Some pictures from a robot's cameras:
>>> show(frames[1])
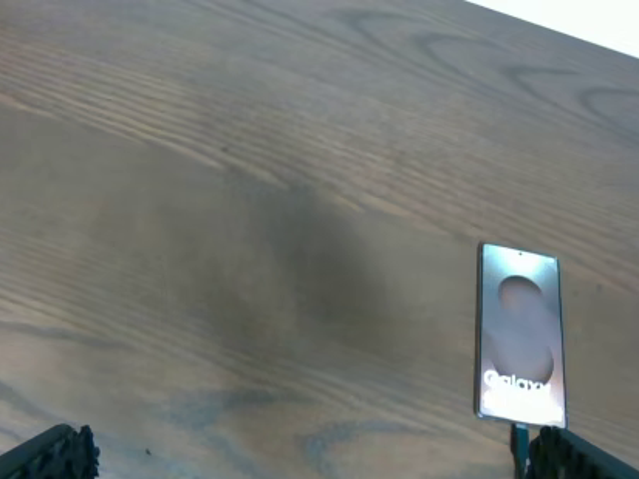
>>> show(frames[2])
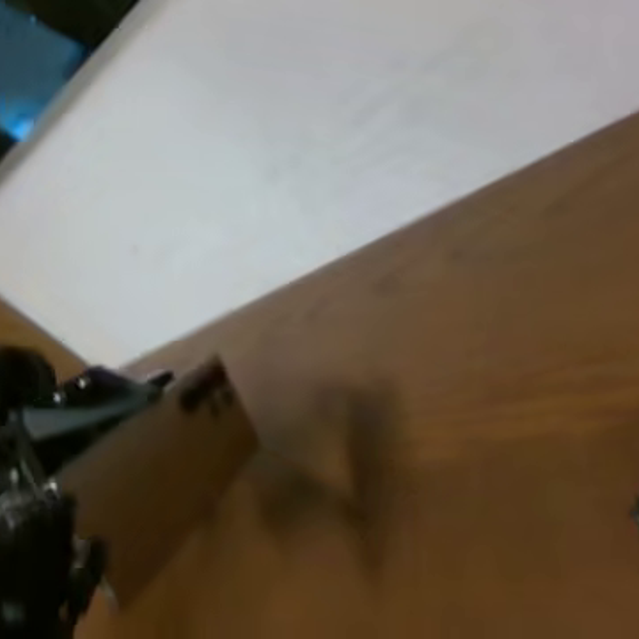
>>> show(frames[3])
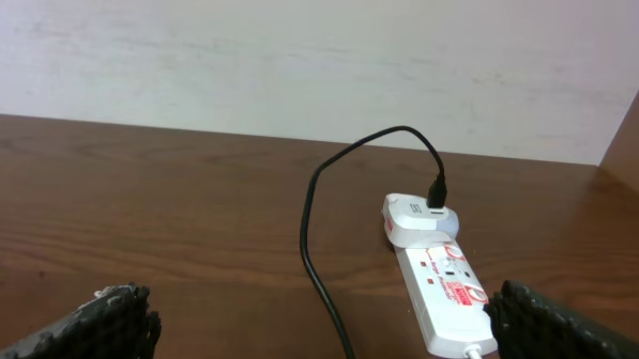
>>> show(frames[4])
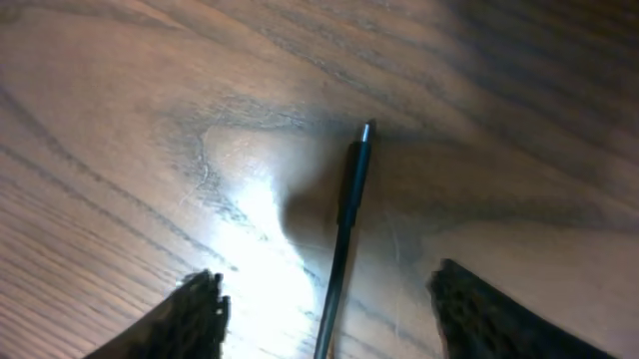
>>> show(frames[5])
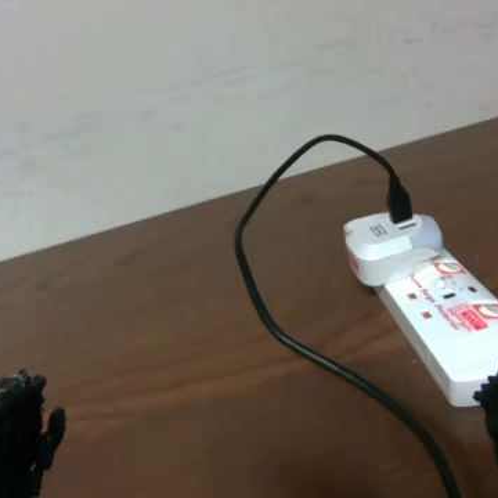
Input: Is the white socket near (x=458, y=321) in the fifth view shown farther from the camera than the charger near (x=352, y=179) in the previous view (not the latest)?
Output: Yes
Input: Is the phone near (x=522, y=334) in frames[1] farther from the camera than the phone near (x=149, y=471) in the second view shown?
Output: Yes
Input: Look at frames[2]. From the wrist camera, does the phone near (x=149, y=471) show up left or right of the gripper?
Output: Left
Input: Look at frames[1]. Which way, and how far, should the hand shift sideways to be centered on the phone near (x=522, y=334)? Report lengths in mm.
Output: Right by 183 mm
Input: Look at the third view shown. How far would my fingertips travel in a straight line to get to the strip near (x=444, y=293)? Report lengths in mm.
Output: 232 mm
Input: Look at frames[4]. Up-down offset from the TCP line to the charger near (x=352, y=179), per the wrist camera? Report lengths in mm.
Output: Up by 19 mm
